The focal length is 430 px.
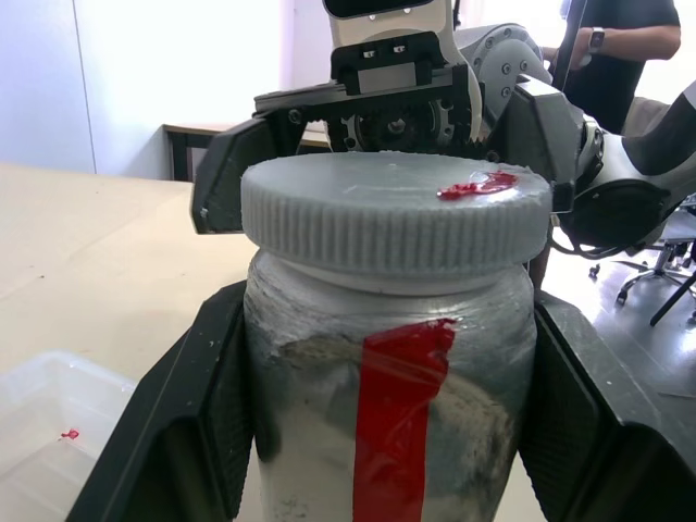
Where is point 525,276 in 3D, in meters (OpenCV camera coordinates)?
(0.030, 0.003, 0.073)

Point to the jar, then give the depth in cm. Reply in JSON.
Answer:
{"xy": [389, 408], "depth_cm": 6.4}

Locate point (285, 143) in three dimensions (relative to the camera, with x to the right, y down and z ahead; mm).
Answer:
(-22, -41, 148)

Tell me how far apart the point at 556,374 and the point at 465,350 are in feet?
0.057

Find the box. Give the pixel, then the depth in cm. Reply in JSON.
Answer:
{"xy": [49, 431], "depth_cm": 23.0}

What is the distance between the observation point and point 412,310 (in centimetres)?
6.1

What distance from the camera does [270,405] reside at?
72 mm

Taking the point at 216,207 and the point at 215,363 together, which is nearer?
the point at 215,363

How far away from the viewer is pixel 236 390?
7.1 centimetres

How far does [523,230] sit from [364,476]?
4.5 cm

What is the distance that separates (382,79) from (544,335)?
104mm

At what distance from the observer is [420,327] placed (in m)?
0.061

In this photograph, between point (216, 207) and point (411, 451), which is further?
point (216, 207)

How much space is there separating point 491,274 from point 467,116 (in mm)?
97

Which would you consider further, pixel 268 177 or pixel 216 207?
pixel 216 207

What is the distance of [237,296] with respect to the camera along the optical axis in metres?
0.081

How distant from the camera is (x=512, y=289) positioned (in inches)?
2.70

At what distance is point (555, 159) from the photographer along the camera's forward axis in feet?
0.300

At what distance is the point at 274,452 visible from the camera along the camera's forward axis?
7.6cm
